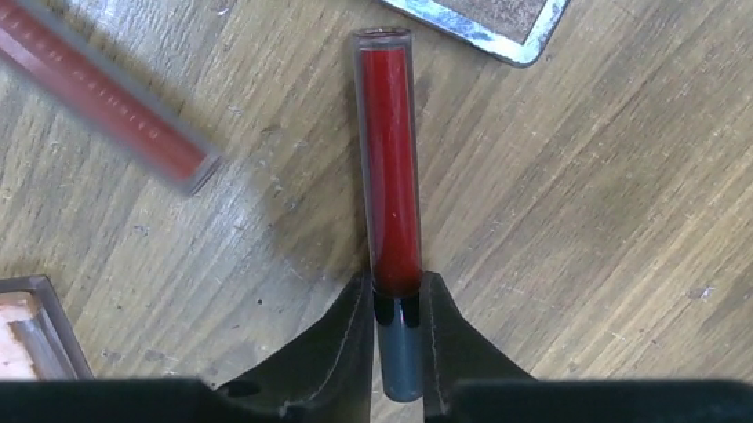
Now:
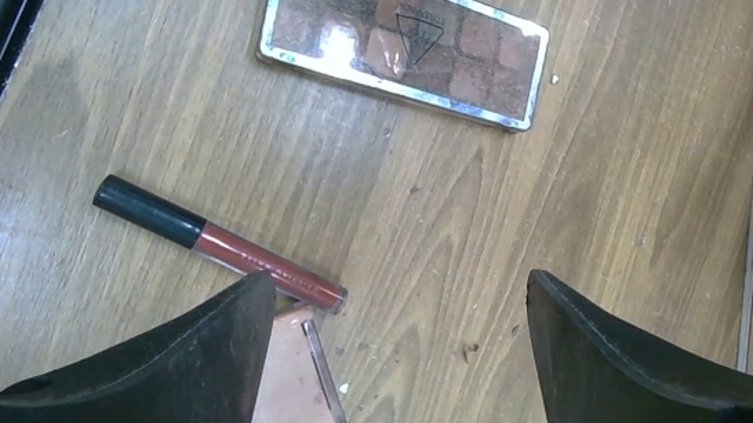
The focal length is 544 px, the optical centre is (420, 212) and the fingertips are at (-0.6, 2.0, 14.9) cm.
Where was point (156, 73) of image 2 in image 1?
out of view
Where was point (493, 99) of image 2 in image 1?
out of view
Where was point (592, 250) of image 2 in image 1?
[604, 289]
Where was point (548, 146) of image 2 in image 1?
[576, 99]
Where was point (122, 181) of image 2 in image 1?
out of view
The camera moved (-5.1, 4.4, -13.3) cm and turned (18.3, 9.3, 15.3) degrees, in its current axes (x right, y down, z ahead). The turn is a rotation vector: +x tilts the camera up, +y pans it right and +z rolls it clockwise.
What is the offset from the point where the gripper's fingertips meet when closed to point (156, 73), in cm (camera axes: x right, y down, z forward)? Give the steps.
Match in image 1: out of view, so can't triangulate
Estimated depth ≈ 20.8 cm
Right of the camera = (x − centre x) × depth ÷ focal length = (156 − 420) × 20.8 ÷ 544 = -10.1 cm
Down from the camera = (y − centre y) × depth ÷ focal length = (73 − 212) × 20.8 ÷ 544 = -5.3 cm
From the fingertips = (right, down, depth) − fingertips = (-10.1, -5.3, 20.8) − (-0.6, 2.0, 14.9) = (-9.5, -7.3, 5.9) cm
Is that point where the fingertips would close? no
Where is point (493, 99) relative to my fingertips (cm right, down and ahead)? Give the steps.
Match in image 1: out of view, so can't triangulate
Estimated depth ≈ 25.2 cm
Right of the camera = (x − centre x) × depth ÷ focal length = (493 − 420) × 25.2 ÷ 544 = 3.4 cm
Down from the camera = (y − centre y) × depth ÷ focal length = (99 − 212) × 25.2 ÷ 544 = -5.2 cm
From the fingertips = (right, down, depth) − fingertips = (3.4, -5.2, 25.2) − (-0.6, 2.0, 14.9) = (4.0, -7.2, 10.3) cm
Is that point where the fingertips would close? no
